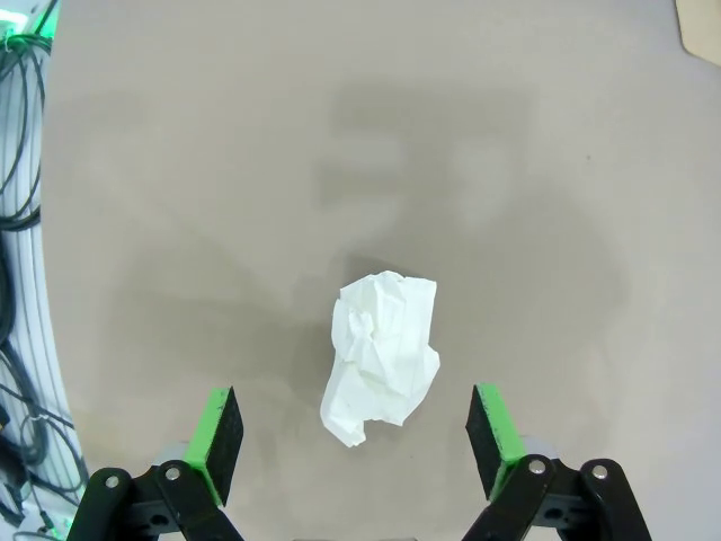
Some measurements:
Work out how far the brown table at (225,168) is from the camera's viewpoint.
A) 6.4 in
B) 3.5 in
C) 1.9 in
A) 6.4 in
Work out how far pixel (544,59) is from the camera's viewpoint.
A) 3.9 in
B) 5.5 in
B) 5.5 in
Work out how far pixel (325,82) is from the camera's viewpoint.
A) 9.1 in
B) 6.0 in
B) 6.0 in
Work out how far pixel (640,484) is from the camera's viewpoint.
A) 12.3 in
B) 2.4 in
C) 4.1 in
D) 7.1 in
D) 7.1 in
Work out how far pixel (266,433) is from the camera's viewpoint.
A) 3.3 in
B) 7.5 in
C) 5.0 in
B) 7.5 in
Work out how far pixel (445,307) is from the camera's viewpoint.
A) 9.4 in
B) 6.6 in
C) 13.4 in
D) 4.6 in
B) 6.6 in
